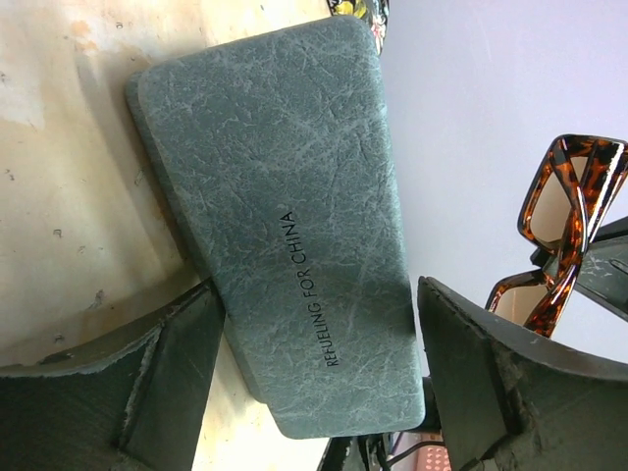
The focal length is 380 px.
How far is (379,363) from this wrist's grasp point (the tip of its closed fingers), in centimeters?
3.6

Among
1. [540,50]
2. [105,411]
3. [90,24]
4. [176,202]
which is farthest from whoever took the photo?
[540,50]

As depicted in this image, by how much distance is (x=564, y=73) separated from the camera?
1.861 feet

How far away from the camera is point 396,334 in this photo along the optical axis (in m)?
0.135

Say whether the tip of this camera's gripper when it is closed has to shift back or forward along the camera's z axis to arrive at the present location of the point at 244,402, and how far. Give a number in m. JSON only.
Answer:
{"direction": "forward", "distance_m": 0.039}

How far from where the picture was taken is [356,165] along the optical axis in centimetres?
11.1

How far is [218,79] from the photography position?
0.106 metres

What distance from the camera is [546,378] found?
0.063 meters

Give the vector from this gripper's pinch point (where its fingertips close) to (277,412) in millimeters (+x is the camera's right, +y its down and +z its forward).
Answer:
(-18, 53, 7)

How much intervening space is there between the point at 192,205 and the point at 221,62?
0.141ft

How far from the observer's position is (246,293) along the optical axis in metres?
0.133

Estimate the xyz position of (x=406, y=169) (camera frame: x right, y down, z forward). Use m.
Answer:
(0.153, -0.117, 0.670)

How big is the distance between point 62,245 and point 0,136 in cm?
3.0

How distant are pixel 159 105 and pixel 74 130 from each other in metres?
0.025

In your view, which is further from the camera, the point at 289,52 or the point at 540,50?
the point at 540,50

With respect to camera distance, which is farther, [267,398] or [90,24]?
[267,398]

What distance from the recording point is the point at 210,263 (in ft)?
0.424

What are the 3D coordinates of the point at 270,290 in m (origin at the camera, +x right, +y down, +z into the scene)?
(-0.017, 0.019, 0.132)

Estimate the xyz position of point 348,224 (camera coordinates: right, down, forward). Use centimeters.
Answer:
(0.9, -0.4, 11.9)

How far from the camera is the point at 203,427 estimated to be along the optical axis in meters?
0.157

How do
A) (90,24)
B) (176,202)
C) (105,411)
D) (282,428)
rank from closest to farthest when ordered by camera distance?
1. (105,411)
2. (90,24)
3. (176,202)
4. (282,428)

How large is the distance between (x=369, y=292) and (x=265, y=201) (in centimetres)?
4.6

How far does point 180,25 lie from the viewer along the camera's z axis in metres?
0.155

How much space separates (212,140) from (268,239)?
3.5 centimetres

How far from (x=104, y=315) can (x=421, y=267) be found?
648 millimetres

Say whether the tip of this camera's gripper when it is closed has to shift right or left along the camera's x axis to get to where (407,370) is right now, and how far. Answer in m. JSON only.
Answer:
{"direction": "right", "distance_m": 0.030}

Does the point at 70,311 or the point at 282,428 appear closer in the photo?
the point at 70,311
